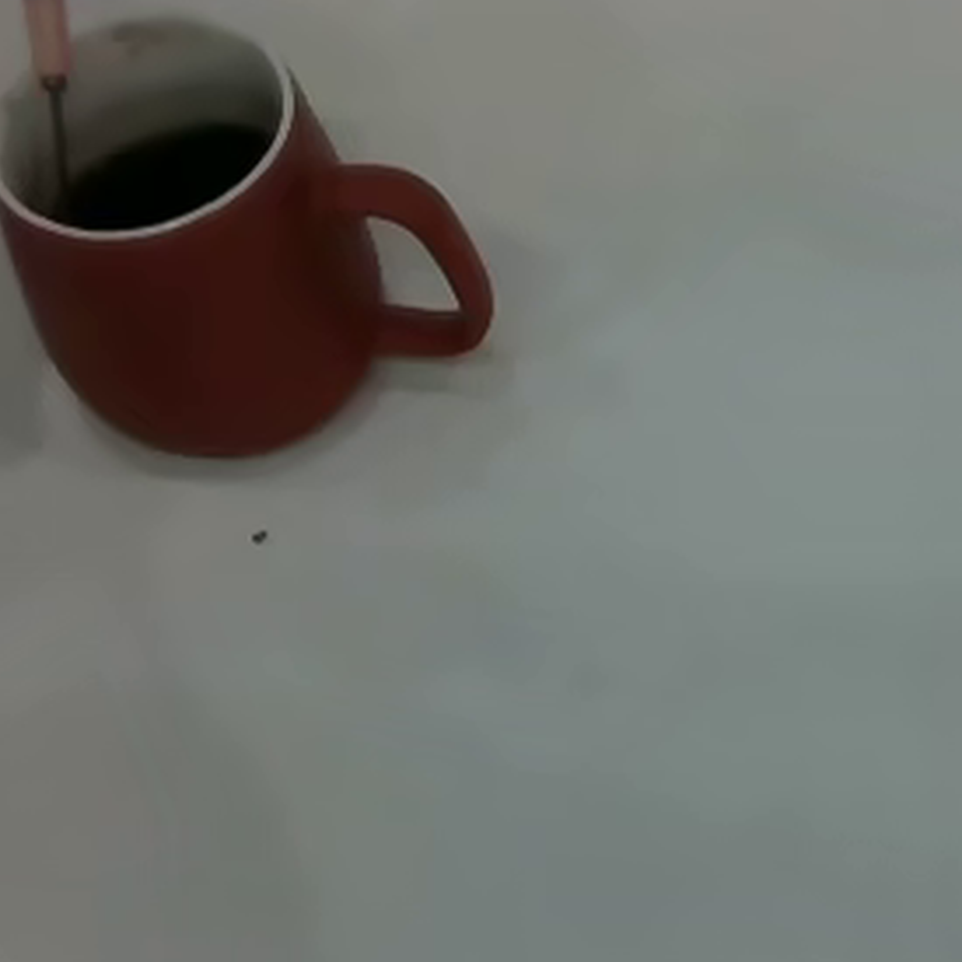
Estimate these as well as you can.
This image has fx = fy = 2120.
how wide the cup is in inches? ~4 inches
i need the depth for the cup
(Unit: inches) ~21 inches
